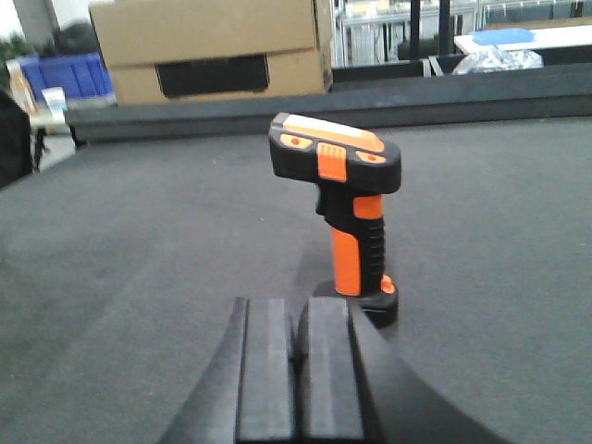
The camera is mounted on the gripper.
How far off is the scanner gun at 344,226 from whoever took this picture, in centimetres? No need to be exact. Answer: 37 centimetres
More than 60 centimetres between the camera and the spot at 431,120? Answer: Yes
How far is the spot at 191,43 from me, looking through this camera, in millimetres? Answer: 950 millimetres
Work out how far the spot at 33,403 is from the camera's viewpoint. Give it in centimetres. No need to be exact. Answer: 36 centimetres
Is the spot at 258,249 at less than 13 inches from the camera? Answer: No
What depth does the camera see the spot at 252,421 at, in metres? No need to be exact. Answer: 0.07 metres
